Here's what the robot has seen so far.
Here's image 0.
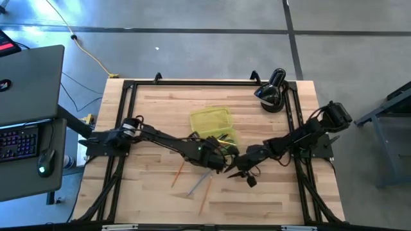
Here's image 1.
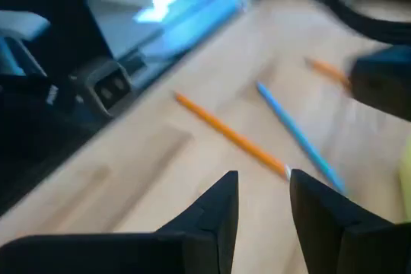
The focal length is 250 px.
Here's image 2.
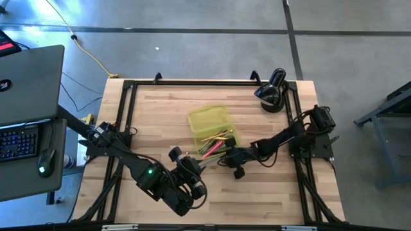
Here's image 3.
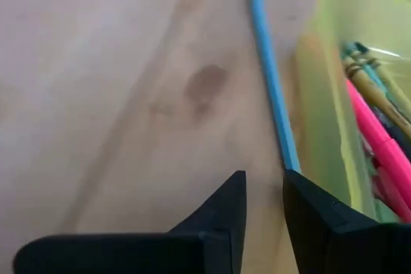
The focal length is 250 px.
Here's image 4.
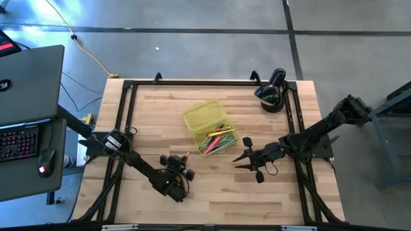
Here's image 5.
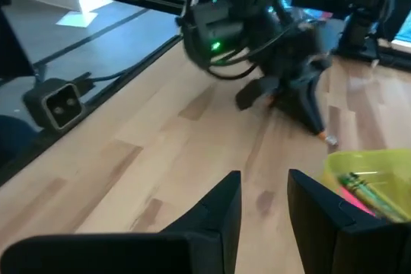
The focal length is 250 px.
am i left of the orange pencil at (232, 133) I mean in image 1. no
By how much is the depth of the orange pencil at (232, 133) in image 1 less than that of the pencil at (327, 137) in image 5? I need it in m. 0.109 m
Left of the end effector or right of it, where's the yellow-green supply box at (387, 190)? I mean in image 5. right
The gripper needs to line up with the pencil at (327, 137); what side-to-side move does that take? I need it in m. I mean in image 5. right by 0.115 m
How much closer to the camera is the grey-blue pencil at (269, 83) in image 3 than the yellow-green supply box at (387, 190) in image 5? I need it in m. 0.155 m
